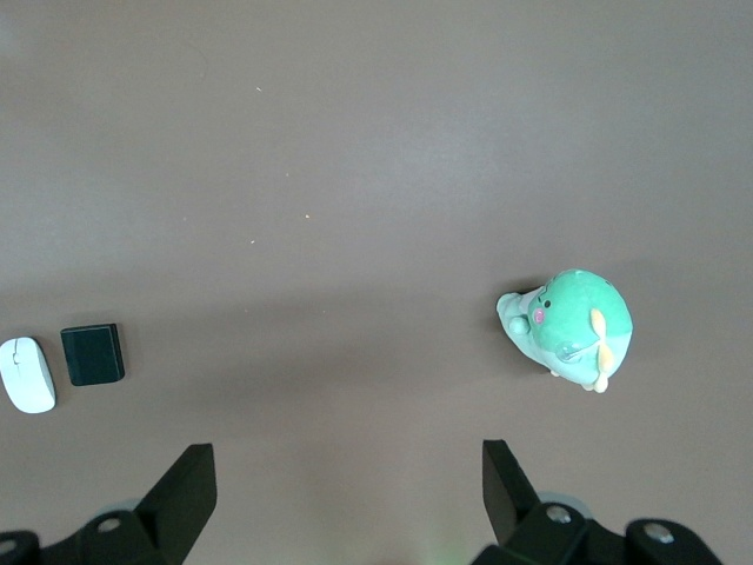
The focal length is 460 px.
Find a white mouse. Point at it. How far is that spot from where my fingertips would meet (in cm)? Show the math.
Where the fingertips would meet: at (349, 450), depth ≈ 16.4 cm
White mouse: at (25, 371), depth ≈ 63.9 cm
Forward = object depth - fingertip depth = 63.9 - 16.4 = 47.5 cm
Right of the fingertips ≈ -49.1 cm
Down from the fingertips ≈ 6.4 cm
Straight-line distance = sqrt(forward^2 + right^2 + down^2) = sqrt(47.5^2 + (-49.1)^2 + 6.4^2) = 68.6 cm
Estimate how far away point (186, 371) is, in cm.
65.8
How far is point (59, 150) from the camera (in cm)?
61.7
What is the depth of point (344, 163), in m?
0.61
